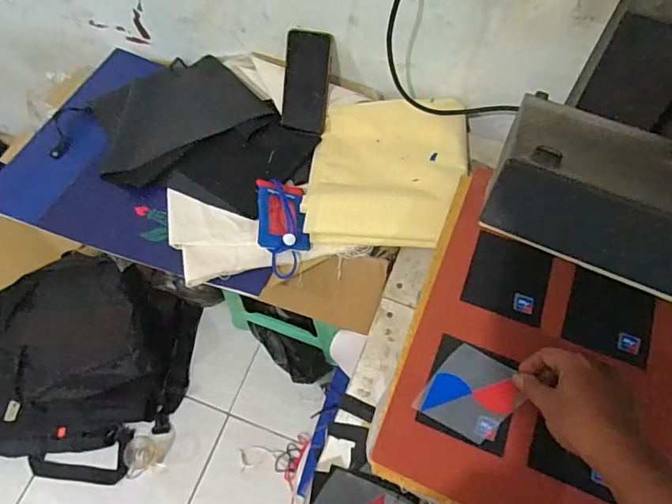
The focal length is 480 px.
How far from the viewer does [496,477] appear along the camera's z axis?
1.522 feet

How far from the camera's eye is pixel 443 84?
2.591 feet

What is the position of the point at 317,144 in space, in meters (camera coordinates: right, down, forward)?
(-0.032, -0.187, 0.826)

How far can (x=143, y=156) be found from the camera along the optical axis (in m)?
0.83

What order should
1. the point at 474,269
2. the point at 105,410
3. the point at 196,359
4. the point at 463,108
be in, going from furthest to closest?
the point at 196,359 > the point at 105,410 > the point at 463,108 > the point at 474,269

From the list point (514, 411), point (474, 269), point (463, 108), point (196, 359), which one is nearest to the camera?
point (514, 411)

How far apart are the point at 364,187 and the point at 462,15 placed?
0.28 metres

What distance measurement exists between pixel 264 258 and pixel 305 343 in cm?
57.1

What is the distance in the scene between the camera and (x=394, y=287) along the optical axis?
706 millimetres

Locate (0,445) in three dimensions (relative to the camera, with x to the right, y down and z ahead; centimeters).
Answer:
(-83.6, 48.2, 118.7)

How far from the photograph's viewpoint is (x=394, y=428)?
1.590 ft

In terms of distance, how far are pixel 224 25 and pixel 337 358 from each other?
717 mm

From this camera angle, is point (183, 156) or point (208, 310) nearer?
point (183, 156)

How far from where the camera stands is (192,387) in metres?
1.26

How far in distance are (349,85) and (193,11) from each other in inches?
12.07

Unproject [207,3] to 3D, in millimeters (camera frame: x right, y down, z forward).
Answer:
(-223, -431, 826)

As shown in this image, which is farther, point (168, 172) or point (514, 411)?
point (168, 172)

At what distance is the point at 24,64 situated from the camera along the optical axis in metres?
1.19

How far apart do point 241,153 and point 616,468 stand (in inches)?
26.69

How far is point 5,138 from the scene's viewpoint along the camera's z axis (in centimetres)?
157.0

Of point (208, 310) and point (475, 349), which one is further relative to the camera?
point (208, 310)

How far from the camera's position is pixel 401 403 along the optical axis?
1.614ft

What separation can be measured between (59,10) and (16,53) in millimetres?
333
